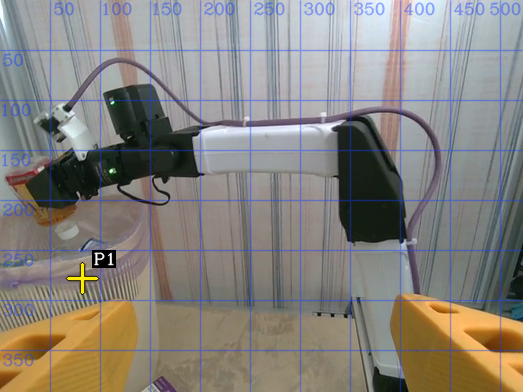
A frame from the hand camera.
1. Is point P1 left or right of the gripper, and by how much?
234mm left
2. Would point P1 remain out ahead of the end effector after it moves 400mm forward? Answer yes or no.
no
